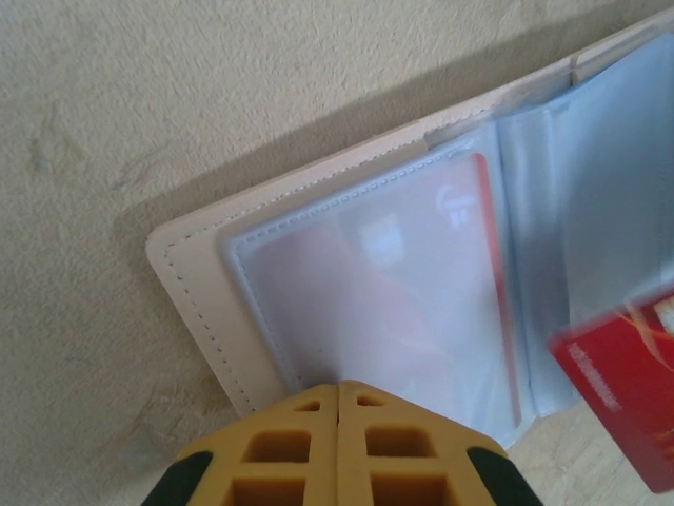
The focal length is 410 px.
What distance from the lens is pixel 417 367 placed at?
106mm

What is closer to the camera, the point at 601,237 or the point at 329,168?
the point at 329,168

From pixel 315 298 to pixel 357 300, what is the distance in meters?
0.010

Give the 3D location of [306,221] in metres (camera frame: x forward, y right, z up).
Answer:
(0.085, -0.005, 0.006)

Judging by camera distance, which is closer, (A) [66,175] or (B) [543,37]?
(A) [66,175]

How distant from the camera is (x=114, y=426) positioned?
0.273 feet

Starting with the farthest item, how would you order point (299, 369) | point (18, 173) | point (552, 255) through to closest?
point (552, 255) → point (299, 369) → point (18, 173)

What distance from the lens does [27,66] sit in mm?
64

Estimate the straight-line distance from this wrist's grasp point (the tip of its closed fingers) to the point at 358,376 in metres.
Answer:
0.009

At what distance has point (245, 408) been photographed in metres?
0.091

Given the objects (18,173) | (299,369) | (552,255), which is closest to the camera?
(18,173)

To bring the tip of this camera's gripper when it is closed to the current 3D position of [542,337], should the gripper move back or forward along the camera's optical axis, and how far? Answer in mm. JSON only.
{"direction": "forward", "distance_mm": 30}

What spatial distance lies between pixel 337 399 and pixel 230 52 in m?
0.070

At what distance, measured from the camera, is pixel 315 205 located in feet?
0.278

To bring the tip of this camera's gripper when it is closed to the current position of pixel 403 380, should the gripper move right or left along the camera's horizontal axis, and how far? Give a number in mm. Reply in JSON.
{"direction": "right", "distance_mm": 17}

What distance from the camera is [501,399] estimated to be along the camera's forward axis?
0.414 ft

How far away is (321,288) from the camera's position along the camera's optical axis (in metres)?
0.089

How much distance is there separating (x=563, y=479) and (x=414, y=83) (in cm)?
16.3

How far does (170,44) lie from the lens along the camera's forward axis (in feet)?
0.234

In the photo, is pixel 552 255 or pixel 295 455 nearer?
pixel 295 455

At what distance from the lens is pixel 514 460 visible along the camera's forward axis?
0.145 metres

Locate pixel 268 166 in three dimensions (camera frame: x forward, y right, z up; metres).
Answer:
(0.084, -0.013, 0.017)

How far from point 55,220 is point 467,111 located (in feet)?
0.289

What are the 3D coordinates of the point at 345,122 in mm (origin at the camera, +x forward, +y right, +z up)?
(88, 3, 27)

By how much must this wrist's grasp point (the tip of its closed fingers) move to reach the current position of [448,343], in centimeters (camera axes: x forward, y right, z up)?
(1.5, 3.0, 1.0)

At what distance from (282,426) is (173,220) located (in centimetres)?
4.3

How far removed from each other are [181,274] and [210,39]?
0.044 meters
